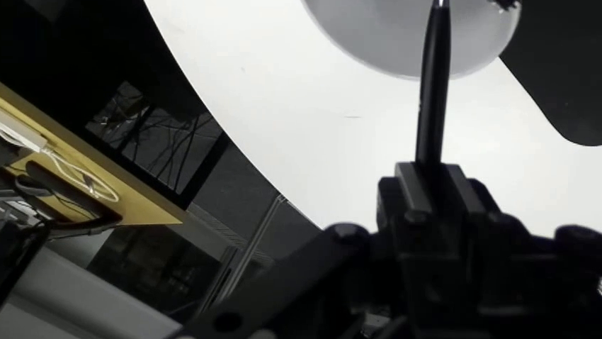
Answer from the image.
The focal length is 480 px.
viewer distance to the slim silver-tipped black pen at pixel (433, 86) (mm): 155
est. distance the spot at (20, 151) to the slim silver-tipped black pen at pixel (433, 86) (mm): 1243
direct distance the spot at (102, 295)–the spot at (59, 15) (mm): 3090
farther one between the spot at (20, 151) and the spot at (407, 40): spot at (20, 151)
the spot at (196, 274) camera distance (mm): 4242
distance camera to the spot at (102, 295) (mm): 3844
